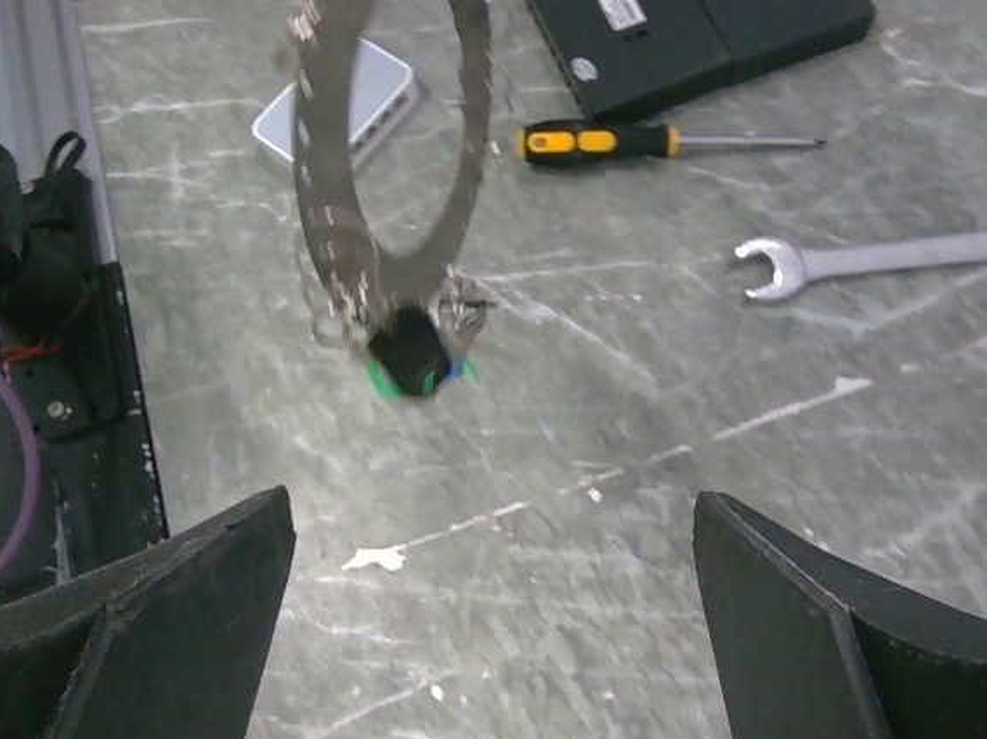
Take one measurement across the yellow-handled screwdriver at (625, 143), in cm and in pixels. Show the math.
Actual span ≈ 20.1 cm
Endpoints: (517, 143), (824, 143)
Span in the image = 824 − 517 = 307 px
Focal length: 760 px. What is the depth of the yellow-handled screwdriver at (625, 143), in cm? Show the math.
Distance = focal length × actual span / span in the image = 760 × 20.1 / 307 = 49.8 cm
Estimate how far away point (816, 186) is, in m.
0.48
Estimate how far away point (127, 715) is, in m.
0.09
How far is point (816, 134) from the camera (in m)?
0.49
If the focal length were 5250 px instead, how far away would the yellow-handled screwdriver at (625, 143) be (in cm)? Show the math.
Distance = focal length × actual span / span in the image = 5250 × 20.1 / 307 = 343.7 cm
